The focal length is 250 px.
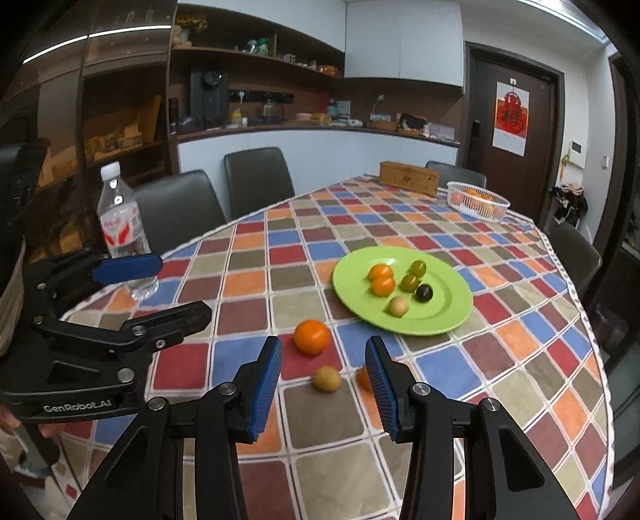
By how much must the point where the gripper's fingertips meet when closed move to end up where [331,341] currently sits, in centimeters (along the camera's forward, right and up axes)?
(15.4, 0.8, -4.1)

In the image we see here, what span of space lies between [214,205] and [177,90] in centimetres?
87.4

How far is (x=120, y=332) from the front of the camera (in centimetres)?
8.3

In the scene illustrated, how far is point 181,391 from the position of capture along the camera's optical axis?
20.9 cm

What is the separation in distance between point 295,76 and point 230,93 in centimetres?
67.4

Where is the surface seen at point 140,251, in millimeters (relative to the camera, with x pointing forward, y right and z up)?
(295, -276, 37)

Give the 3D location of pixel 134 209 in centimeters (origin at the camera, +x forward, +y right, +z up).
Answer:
(27.0, -27.4, 9.7)

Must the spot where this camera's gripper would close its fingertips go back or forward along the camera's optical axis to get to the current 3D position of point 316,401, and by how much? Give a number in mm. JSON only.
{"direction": "forward", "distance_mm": 88}

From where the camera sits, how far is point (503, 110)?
137.0 cm

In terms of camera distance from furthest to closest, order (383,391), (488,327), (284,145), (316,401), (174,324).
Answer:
(284,145) > (488,327) > (316,401) > (174,324) > (383,391)

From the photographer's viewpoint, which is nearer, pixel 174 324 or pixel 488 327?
pixel 174 324

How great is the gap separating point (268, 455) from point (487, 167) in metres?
2.487

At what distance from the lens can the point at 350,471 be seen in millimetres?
156

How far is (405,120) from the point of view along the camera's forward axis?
5.708 feet

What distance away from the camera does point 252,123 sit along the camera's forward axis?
1377 millimetres

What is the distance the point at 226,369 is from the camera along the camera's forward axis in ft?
0.786

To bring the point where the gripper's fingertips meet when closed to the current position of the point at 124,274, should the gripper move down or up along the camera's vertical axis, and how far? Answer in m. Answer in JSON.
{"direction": "up", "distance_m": 0.038}

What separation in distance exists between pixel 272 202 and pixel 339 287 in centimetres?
94.1

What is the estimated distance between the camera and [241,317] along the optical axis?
31.0cm

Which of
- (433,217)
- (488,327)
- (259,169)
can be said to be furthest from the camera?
(259,169)

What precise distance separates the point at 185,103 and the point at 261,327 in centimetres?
145.2

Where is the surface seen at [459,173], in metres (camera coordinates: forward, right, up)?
(1.090, 0.721, 0.547)

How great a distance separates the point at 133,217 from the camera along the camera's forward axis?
0.270 m

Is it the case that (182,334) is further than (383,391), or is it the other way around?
(182,334)

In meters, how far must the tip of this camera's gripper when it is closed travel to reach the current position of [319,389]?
0.125

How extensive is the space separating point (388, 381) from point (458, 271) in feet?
1.338

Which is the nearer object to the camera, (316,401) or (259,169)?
(316,401)
